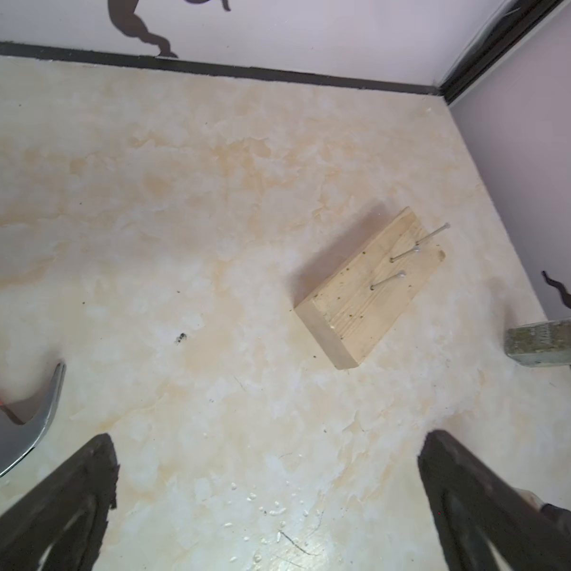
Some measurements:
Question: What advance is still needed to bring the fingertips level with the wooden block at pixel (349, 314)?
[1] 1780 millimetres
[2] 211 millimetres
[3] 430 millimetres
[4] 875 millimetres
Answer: 2

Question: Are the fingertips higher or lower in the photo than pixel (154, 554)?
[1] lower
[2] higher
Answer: 2

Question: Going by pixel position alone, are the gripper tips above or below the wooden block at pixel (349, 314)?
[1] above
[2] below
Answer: 2

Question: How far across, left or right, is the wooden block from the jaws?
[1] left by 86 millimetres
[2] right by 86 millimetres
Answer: 2

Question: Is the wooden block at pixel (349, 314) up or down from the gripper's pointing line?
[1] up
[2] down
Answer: 2

